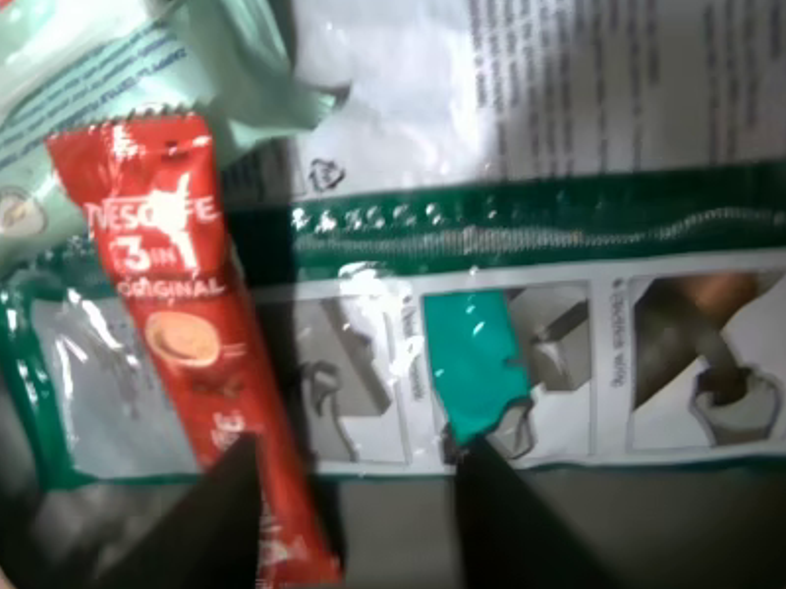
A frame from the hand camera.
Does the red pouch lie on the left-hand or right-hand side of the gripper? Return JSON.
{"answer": "left"}
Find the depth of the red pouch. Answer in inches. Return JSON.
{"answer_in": 5.0}
